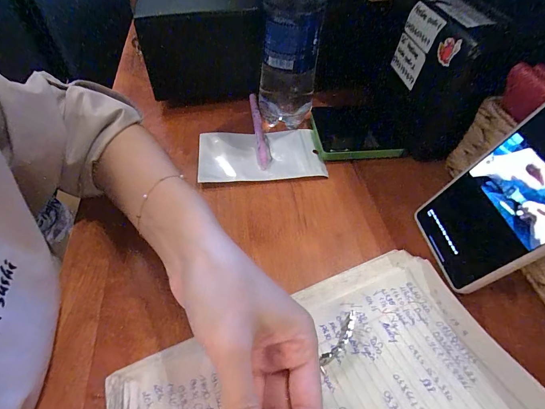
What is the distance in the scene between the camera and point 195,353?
0.720ft

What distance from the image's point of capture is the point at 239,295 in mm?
159

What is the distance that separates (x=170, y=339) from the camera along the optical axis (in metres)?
0.229

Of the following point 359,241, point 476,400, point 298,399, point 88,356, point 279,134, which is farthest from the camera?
point 279,134

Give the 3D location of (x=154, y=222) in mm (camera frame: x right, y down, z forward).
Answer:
(-77, 12, 202)

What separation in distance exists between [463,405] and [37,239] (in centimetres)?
29.3

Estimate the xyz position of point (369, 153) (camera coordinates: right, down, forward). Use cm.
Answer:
(10.9, -5.8, 35.8)

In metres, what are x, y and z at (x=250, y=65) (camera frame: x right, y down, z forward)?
(-0.026, -0.163, 0.360)

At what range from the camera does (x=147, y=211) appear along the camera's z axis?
20.8 centimetres

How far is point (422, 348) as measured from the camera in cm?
22.6

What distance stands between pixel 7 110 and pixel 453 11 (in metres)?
0.371

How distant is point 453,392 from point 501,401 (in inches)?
1.00

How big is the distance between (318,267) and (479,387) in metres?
0.126

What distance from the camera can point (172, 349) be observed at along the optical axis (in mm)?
223

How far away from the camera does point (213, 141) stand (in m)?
0.356

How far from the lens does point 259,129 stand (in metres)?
0.378

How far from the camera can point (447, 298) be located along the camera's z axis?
24.9 centimetres

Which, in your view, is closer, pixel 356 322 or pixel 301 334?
pixel 301 334

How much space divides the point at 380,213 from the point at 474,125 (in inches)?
4.59

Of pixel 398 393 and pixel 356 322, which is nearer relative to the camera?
pixel 398 393

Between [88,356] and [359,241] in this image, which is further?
[359,241]

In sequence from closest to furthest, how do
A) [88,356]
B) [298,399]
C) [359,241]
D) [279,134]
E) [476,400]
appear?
[298,399], [476,400], [88,356], [359,241], [279,134]

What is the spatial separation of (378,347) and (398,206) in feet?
0.472
